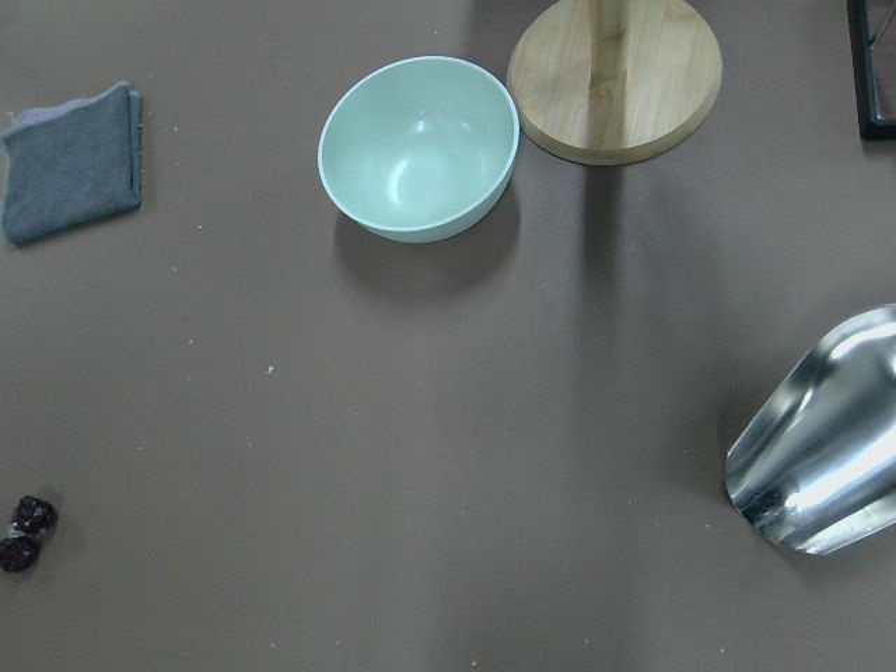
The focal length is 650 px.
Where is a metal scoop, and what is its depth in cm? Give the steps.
Location: (809, 468)
Edge pixels: (810, 352), (810, 552)
Size in the image = 552 - 352 = 200 px
Physical size ~ 10.5 cm
Distance from the camera = focal length * physical size / size in the image = 650 * 10.5 / 200 = 34.1 cm
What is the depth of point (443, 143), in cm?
46.7
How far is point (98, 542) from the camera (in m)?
0.435
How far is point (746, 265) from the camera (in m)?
0.405
